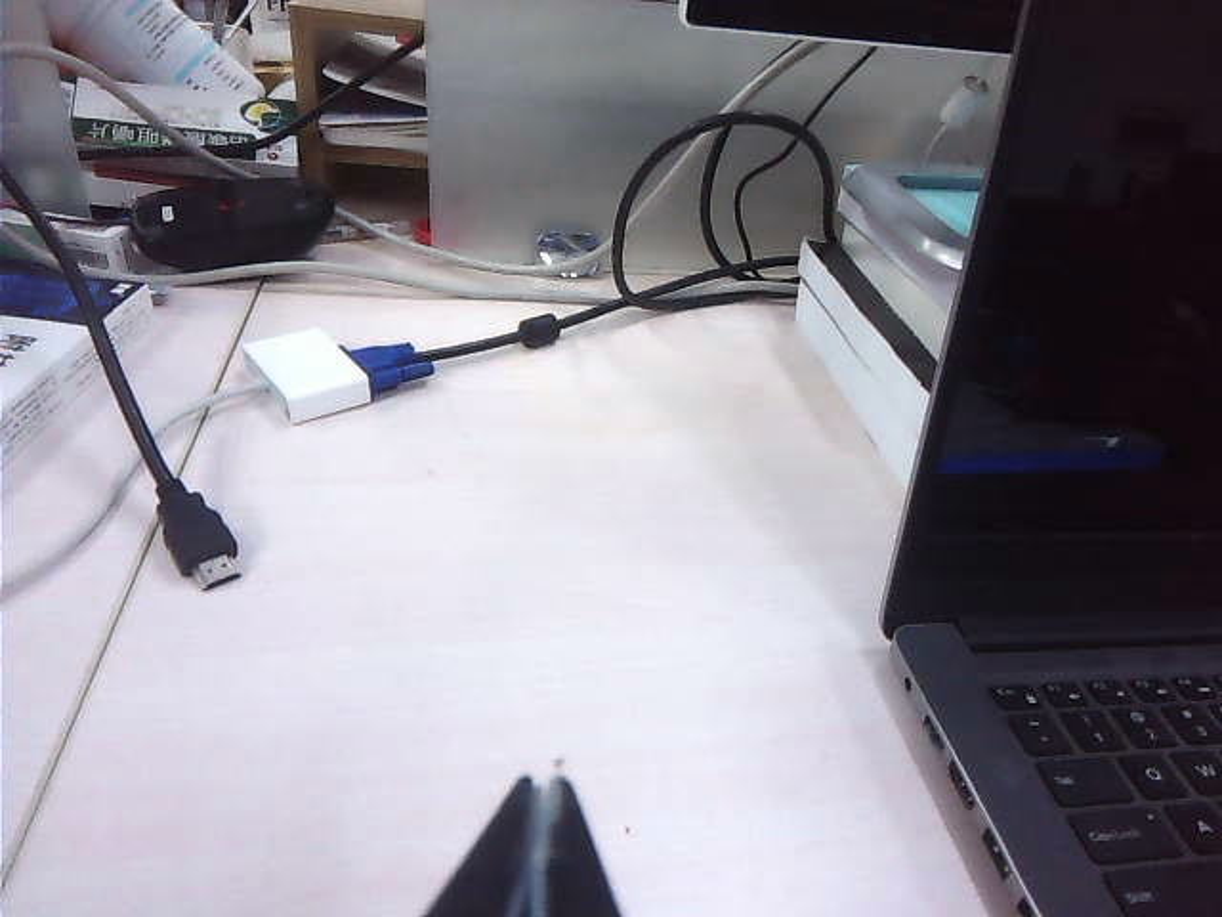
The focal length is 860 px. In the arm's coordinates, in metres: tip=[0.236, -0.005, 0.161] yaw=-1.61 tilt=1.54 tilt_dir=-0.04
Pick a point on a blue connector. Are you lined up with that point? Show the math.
Blue connector: pixel (390, 367)
Where the gripper would land if lowered straight down: below the picture
Gap right in the picture ≈ -0.101 m
Gap up in the picture ≈ 0.317 m
Picture right, in the arm's axes = (cos(yaw), sin(yaw)) = (cos(-1.61), sin(-1.61)) = (-0.039, -0.999)
Picture up, in the arm's axes = (-sin(yaw), cos(yaw)) = (0.999, -0.039)
Move = gap right × picture right + gap up × picture up = -0.101 × (-0.039, -0.999) + 0.317 × (0.999, -0.039) = (0.321, 0.089) m
Goal = tip + move = (0.236, -0.005) + (0.321, 0.089) = (0.557, 0.084) m
Length of the move = √(0.321² + 0.089²) = 0.333 m
Lined up (within 0.02 m)? 0.333 ≥ 0.02, so no
